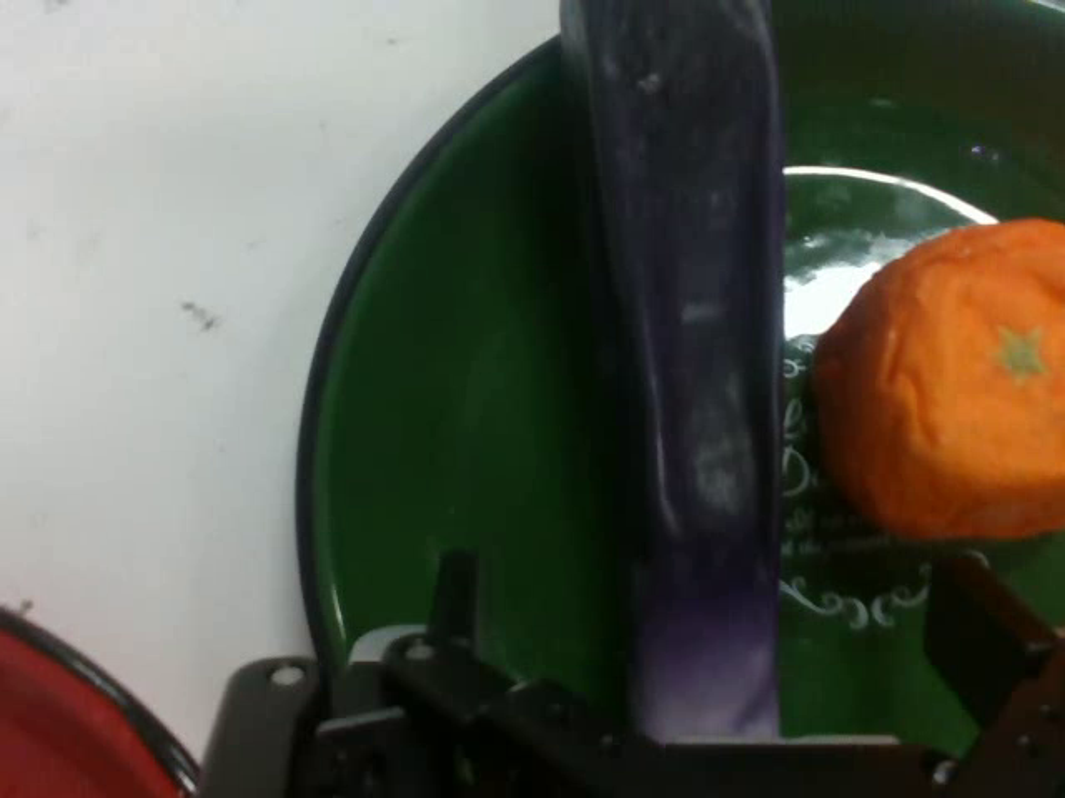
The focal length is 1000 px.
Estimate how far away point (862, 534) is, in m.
0.22
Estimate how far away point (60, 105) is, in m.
0.27
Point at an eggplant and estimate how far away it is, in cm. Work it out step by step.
Pixel: (671, 78)
Endpoints: (612, 374), (779, 357)
Size in pixels = √((779 − 612)² + (374 − 357)²) = 168 px
Actual size ≈ 3.2 cm
Depth = focal length × actual size ÷ size in pixels = 1000 × 3.2 ÷ 168 = 19.0 cm
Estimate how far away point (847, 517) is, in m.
0.22
